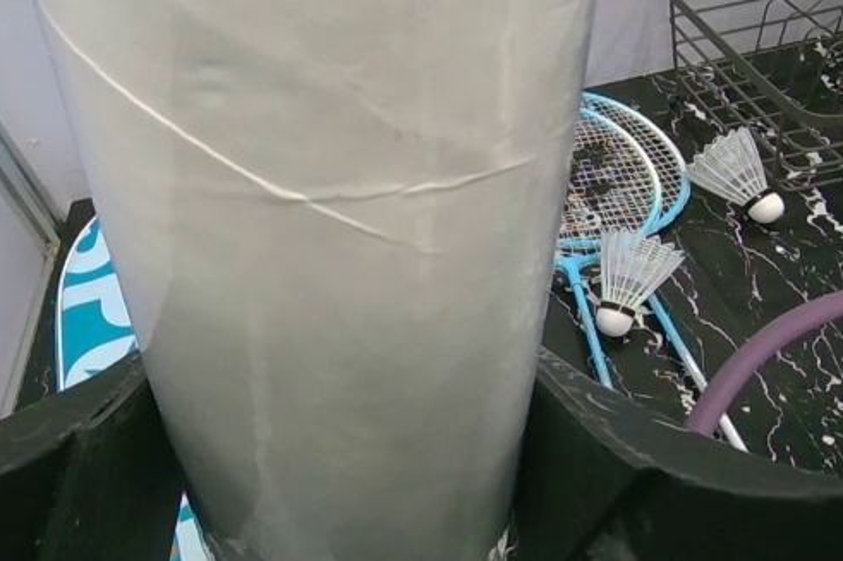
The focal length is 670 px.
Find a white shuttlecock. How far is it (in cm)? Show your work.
Location: (728, 170)
Opposite edges: (713, 141), (747, 213)
Apparent span = sqrt((747 - 713)**2 + (213 - 141)**2) = 80 px
Actual span ~ 7.0 cm
Distance from the camera = focal length * actual span / apparent span = 670 * 7.0 / 80 = 58.6 cm
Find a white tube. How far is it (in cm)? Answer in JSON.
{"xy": [321, 36], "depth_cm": 5.6}
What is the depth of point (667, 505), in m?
0.07
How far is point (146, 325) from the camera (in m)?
0.09
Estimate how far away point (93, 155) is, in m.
0.07
